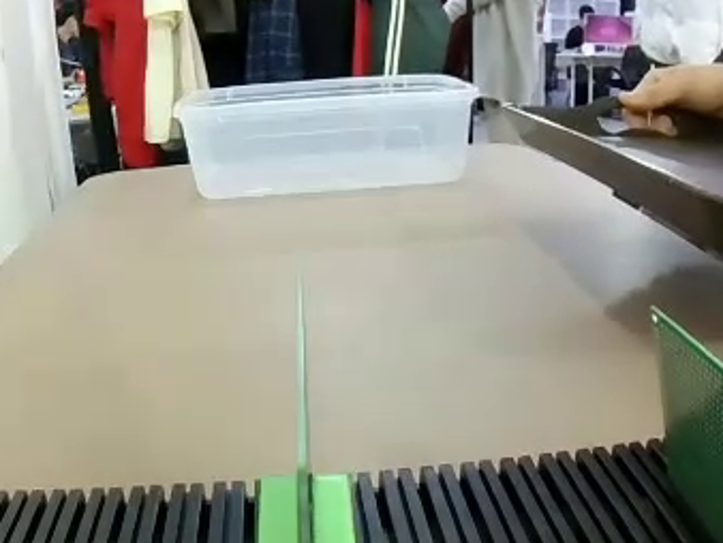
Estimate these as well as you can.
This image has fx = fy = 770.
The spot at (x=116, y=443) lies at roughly 12.7 inches from the camera.
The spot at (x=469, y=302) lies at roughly 19.1 inches from the camera.
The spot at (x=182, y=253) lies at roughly 24.5 inches from the camera.
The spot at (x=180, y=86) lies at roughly 77.5 inches from the camera.
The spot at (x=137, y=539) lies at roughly 9.6 inches from the camera.
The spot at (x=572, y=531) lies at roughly 9.8 inches from the camera.
